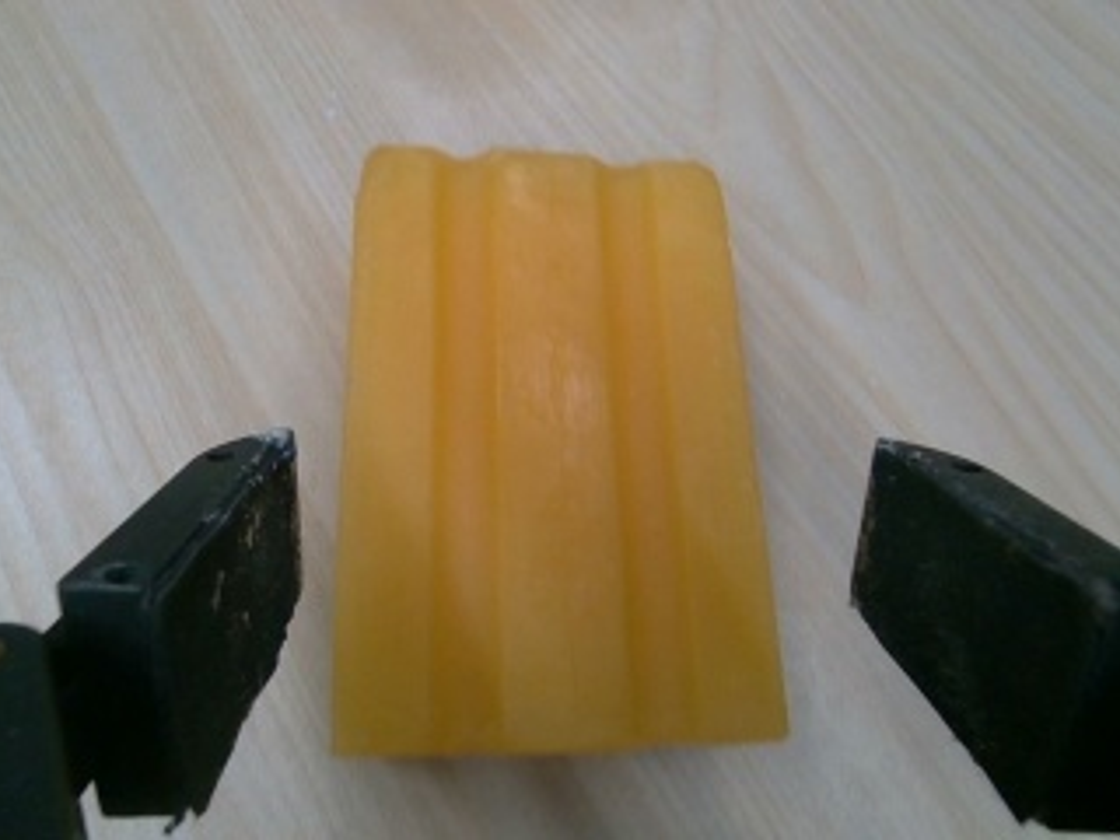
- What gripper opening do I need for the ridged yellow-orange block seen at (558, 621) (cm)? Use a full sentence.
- Width-wise, the ridged yellow-orange block seen at (558, 621) comes in at 7.0 centimeters.
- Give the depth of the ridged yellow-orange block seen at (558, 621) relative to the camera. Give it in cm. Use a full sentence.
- In camera coordinates, the ridged yellow-orange block seen at (558, 621) has a depth of 12.1 centimeters.
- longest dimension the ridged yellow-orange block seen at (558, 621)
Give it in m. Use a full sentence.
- The longest side of the ridged yellow-orange block seen at (558, 621) is approximately 0.107 meters.
